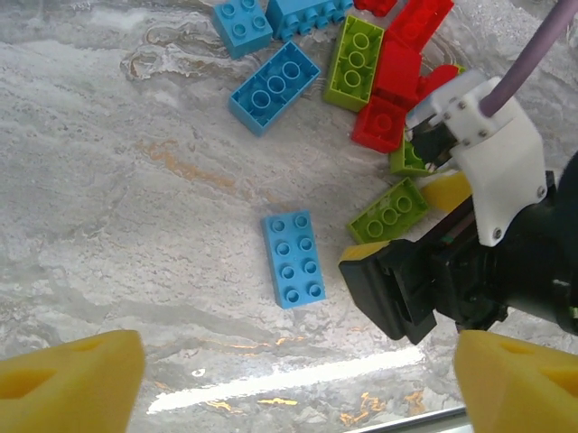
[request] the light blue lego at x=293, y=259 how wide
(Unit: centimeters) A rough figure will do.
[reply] I'd put it at 3 cm.
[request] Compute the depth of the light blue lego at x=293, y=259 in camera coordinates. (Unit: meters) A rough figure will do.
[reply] 0.24 m from the camera.
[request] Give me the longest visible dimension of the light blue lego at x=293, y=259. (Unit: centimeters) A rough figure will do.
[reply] Approximately 6 cm.
